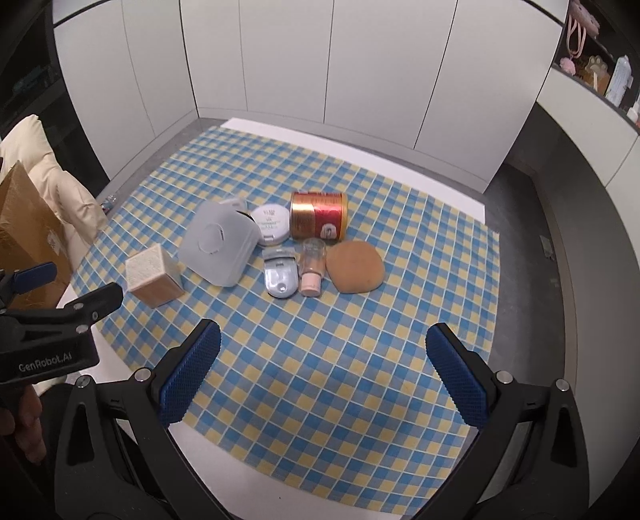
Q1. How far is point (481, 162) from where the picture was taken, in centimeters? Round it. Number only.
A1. 94

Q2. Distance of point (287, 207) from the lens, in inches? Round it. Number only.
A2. 13

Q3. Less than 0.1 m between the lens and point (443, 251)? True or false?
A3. false

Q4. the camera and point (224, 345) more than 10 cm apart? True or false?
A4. true

